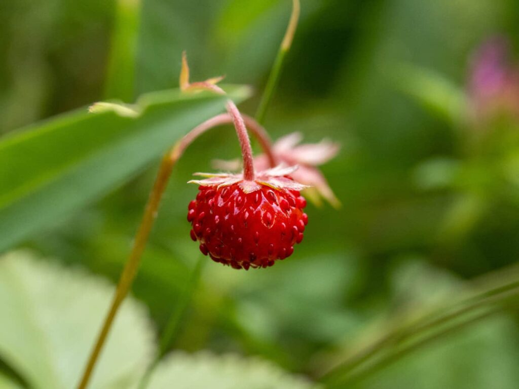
(1) The wild strawberry — how wide is it in reality, in mm? Digits only.
Solution: 11
(2) I need the length of the blurred strawberry flower near [303, 162]. (in mm) Digits only.
Solution: 16
(3) Estimate the actual length of the strawberry calyx near [256, 184]. (in mm) Digits only.
Solution: 12
